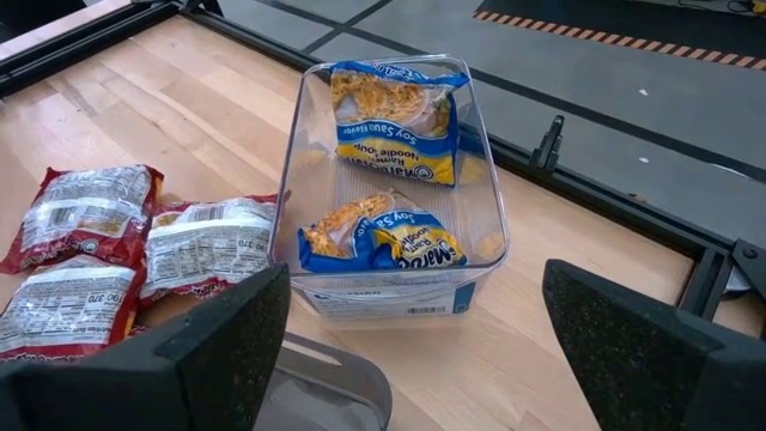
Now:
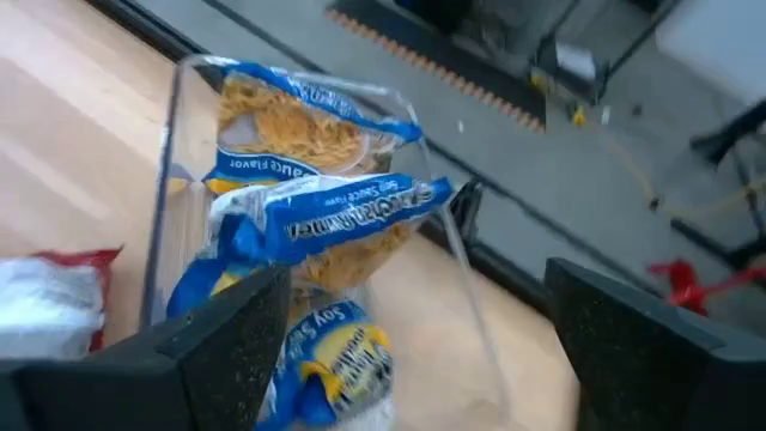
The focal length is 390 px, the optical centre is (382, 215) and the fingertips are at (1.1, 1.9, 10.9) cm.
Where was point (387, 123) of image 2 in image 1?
[440, 78]
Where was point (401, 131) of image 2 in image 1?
[451, 80]
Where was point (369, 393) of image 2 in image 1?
[423, 261]
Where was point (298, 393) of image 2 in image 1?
[372, 253]
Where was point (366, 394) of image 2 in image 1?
[421, 261]
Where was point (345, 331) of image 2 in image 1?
[413, 228]
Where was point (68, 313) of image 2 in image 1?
[261, 220]
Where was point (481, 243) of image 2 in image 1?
[560, 170]
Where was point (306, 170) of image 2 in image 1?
[389, 125]
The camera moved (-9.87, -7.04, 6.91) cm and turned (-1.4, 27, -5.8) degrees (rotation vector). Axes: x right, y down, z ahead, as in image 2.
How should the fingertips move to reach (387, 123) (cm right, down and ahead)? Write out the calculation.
Same point in image 1: (440, 78)
Lens distortion: small
Without the rotation = (440, 78) rotated by (1.4, -27, 5.8) degrees = (266, 59)
Shift in x = 266 - 387 = -121 px
Pixels from centre = 266 - 382 = -116 px
Depth = (focal length × move right - pixels from centre × move ahead) / shift = (390 × (-9.87) - (-116) × 6.91) / (-121) = (-3849.3 - (-801.56)) / (-121) = -3047.74 / (-121) = 25.2 cm
Right of the camera = (x - centre x) × depth / focal length = (387 - 382) × 25.2 / 390 = 0.3 cm
Down from the camera = (y - centre y) × depth / focal length = (123 - 215) × 25.2 / 390 = -5.9 cm
From the fingertips = (right, down, depth) - fingertips = (0.3, -5.9, 25.2) - (1.1, 1.9, 10.9) = (-0.8, -7.8, 14.3) cm
Between the fingers? no
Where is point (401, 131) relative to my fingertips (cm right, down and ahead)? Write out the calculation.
Same point in image 1: (451, 80)
Lens distortion: small
Without the rotation = (451, 80) rotated by (1.4, -27, 5.8) degrees = (278, 64)
Shift in x = 278 - 401 = -123 px
Pixels from centre = 278 - 382 = -104 px
Depth = (focal length × move right - pixels from centre × move ahead) / shift = (390 × (-9.87) - (-104) × 6.91) / (-123) = (-3849.3 - (-718.64)) / (-123) = -3130.66 / (-123) = 25.5 cm
Right of the camera = (x - centre x) × depth / focal length = (401 - 382) × 25.5 / 390 = 1.2 cm
Down from the camera = (y - centre y) × depth / focal length = (131 - 215) × 25.5 / 390 = -5.5 cm
From the fingertips = (right, down, depth) - fingertips = (1.2, -5.5, 25.5) - (1.1, 1.9, 10.9) = (0.1, -7.4, 14.6) cm
Between the fingers? no
